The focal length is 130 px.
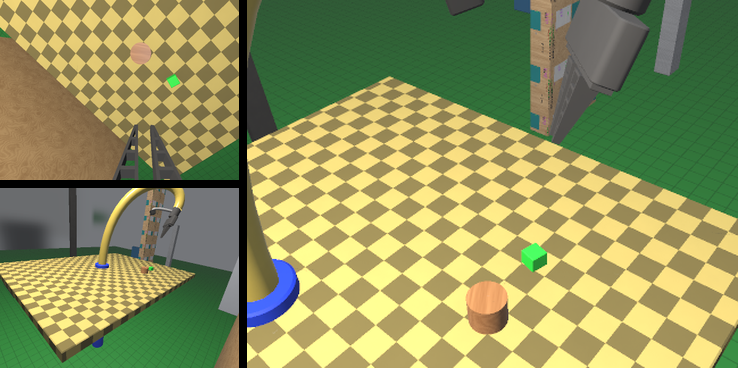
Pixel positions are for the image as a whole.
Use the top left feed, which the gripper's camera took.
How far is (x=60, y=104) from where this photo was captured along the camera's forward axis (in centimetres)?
76.8

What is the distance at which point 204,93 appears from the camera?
30.4 centimetres

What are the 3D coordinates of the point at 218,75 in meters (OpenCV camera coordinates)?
(0.231, -0.035, 0.287)

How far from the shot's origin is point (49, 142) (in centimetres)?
57.8

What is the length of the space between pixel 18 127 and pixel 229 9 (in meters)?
0.731

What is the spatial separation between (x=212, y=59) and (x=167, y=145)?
0.829 feet

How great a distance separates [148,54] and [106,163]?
2.006 ft

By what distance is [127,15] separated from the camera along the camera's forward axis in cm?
31.0

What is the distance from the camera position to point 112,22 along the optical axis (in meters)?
0.321

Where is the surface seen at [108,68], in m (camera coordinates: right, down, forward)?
(-0.023, -0.054, 0.351)

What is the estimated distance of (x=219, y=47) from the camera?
0.274m

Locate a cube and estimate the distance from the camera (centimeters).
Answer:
(173, 81), 29.6 centimeters

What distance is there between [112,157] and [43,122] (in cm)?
38.7

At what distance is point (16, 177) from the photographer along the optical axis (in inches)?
17.20

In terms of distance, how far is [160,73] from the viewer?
1.051 ft

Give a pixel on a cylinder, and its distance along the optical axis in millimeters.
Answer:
[140, 53], 288 millimeters
